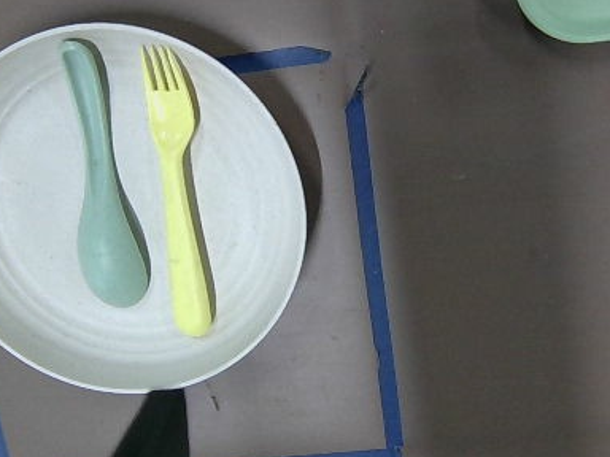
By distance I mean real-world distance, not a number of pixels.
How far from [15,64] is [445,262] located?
24.6cm

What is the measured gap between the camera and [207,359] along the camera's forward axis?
1.424 ft

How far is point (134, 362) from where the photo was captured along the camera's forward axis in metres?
0.448

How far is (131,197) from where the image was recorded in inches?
16.26

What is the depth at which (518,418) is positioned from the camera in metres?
0.432

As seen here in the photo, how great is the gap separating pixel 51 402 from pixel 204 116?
8.08 inches

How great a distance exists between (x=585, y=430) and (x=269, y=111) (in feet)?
0.843

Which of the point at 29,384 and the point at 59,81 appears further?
the point at 29,384

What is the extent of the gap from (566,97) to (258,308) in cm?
20.1

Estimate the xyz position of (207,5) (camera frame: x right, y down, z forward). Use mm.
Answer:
(-50, -114, 375)

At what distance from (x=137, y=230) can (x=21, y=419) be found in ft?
0.492

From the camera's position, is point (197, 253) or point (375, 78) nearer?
point (375, 78)

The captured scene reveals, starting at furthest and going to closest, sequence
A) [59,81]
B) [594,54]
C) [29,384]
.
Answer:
[29,384] → [59,81] → [594,54]

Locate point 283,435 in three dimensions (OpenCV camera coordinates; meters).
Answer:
(-0.012, 0.123, 0.454)

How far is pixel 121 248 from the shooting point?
0.413 metres

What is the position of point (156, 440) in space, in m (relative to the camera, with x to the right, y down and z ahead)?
(-0.024, 0.034, 0.125)

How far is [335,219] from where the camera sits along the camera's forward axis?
406 mm

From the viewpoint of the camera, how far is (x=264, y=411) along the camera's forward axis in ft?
1.478

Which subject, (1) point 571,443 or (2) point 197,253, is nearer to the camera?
(2) point 197,253

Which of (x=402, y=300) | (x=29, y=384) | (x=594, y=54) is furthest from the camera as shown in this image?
(x=29, y=384)

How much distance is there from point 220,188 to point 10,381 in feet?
0.598

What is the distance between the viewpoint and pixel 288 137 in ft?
1.292

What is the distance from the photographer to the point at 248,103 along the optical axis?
37.9cm
